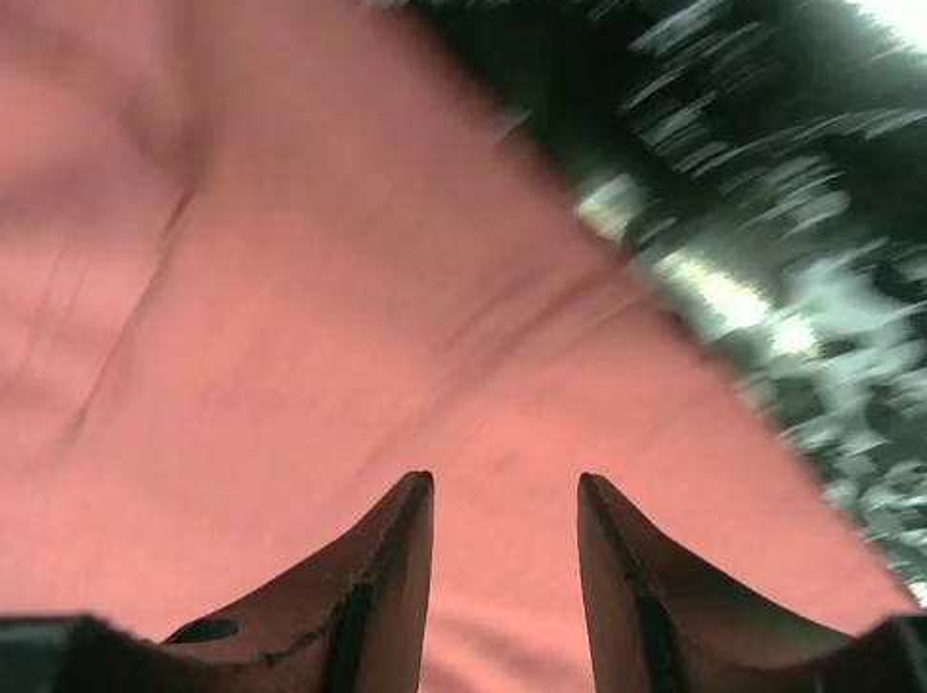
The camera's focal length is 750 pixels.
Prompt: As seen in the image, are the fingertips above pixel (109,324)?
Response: no

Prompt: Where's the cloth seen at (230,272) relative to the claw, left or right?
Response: left

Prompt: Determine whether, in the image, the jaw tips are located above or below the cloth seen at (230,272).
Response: below

